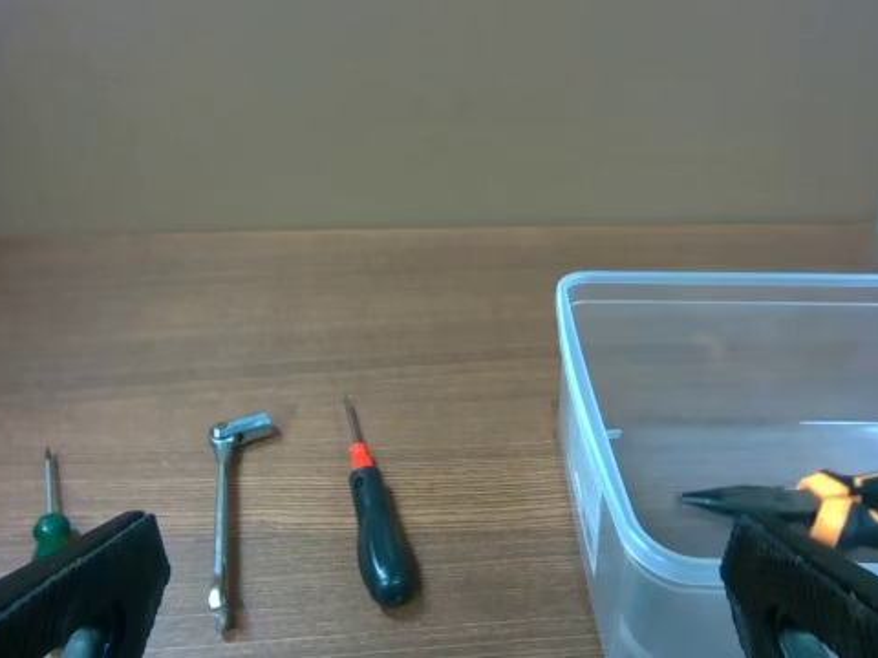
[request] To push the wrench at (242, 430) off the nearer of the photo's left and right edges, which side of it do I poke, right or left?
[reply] right
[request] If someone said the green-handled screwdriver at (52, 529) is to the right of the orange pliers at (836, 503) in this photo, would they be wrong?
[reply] yes
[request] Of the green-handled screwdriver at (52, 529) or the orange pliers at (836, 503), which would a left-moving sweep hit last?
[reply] the green-handled screwdriver
